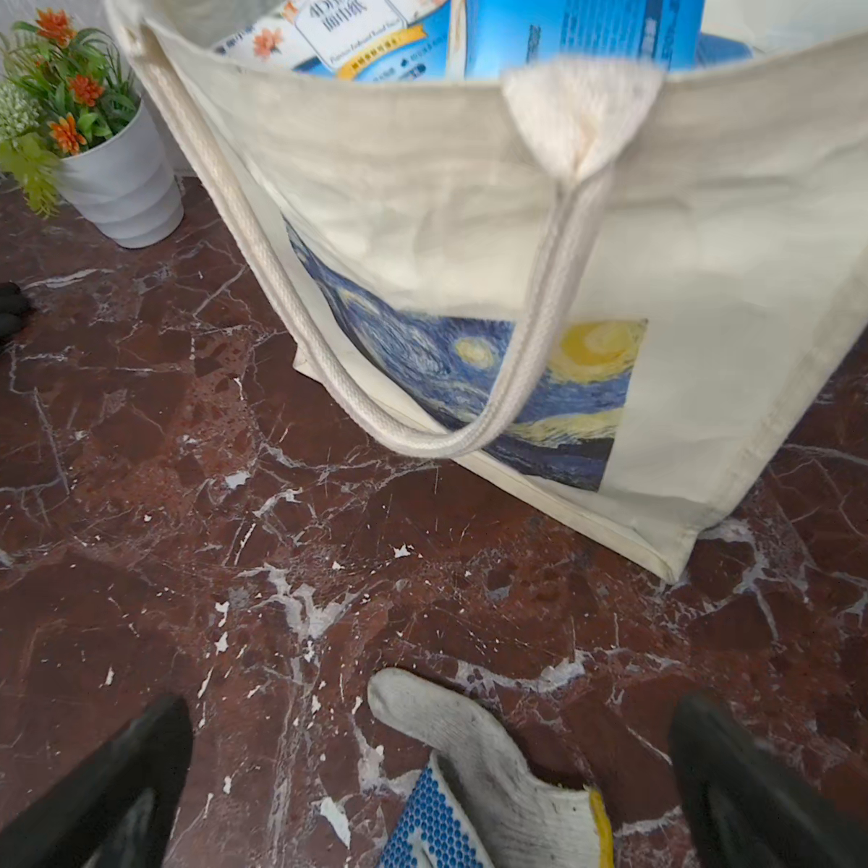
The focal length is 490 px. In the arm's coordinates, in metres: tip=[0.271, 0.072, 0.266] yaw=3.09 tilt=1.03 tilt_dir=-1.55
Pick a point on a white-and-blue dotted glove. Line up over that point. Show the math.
White-and-blue dotted glove: at (484, 781)
Spot straight below the gripper: (478, 748)
Error right in the picture ≈ 0.003 m
Error up in the picture ≈ -0.016 m
Picture right, in the arm's axes = (cos(yaw), sin(yaw)) = (cos(3.09), sin(3.09)) = (-0.999, 0.052)
Picture up, in the arm's axes = (-sin(yaw), cos(yaw)) = (-0.052, -0.999)
Move = error right · picture right + error up · picture up = 0.003 · (-0.999, 0.052) + (-0.016) · (-0.052, -0.999) = (-0.002, 0.016) m
New position = tip + move = (0.271, 0.072) + (-0.002, 0.016) = (0.269, 0.088) m
Distance to move = √((-0.002)² + 0.016²) = 0.016 m
Lined up to begin with (within 0.02 m)? 0.016 < 0.02, so yes
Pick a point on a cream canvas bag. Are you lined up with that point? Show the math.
Cream canvas bag: at (687, 249)
Spot straight below the gripper: (478, 748)
Error right in the picture ≈ 0.084 m
Error up in the picture ≈ 0.124 m
Picture right, in the arm's axes = (cos(yaw), sin(yaw)) = (cos(3.09), sin(3.09)) = (-0.999, 0.052)
Picture up, in the arm's axes = (-sin(yaw), cos(yaw)) = (-0.052, -0.999)
Move = error right · picture right + error up · picture up = 0.084 · (-0.999, 0.052) + 0.124 · (-0.052, -0.999) = (-0.090, -0.120) m
New position = tip + move = (0.271, 0.072) + (-0.090, -0.120) = (0.181, -0.048) m
Distance to move = √((-0.090)² + (-0.120)²) = 0.150 m
Lined up (within 0.02 m)? 0.150 ≥ 0.02, so no
